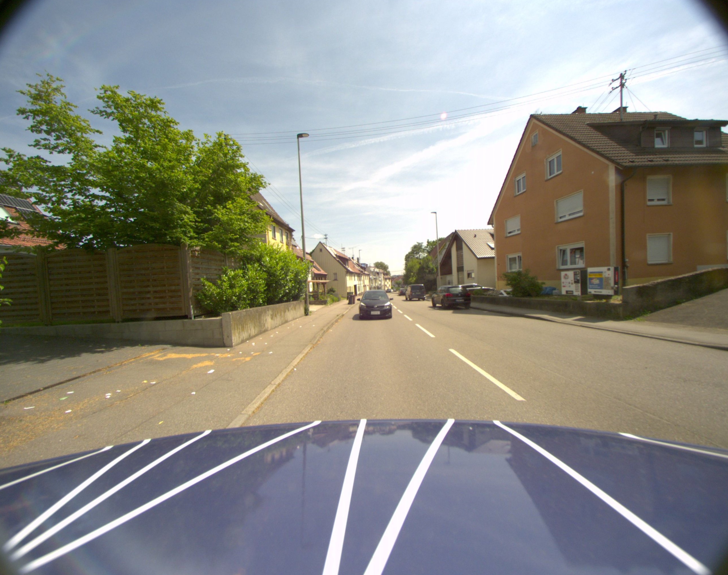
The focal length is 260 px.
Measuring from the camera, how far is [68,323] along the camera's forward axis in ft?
22.7

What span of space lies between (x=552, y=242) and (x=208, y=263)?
18.5m

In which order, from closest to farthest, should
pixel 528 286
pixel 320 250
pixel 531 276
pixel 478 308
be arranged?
pixel 528 286 → pixel 478 308 → pixel 531 276 → pixel 320 250

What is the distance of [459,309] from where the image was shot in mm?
18148

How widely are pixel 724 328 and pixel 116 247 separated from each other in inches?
649

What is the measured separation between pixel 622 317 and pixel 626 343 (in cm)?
287

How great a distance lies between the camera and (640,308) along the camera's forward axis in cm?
895

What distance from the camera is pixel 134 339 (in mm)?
6690

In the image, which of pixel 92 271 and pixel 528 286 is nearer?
pixel 92 271

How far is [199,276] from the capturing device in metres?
7.27

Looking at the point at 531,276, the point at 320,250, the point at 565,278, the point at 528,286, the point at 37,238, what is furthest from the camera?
the point at 320,250

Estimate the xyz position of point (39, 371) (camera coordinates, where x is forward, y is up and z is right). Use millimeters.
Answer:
(4856, -1569, -6085)

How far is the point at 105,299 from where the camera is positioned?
6805 millimetres

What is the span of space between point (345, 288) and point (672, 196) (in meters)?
34.4

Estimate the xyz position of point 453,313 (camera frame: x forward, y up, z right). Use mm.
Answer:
(15646, -1571, 5426)

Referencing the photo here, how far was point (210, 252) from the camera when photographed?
7.19 meters

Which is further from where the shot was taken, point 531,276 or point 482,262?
point 482,262

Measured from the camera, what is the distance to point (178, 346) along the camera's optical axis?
662 centimetres

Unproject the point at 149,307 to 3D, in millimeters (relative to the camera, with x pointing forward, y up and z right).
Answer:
(6723, -528, -5551)

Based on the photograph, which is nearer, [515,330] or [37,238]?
[37,238]

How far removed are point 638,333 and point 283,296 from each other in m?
12.2

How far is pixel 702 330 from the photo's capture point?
704cm

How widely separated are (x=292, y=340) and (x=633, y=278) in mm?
16008
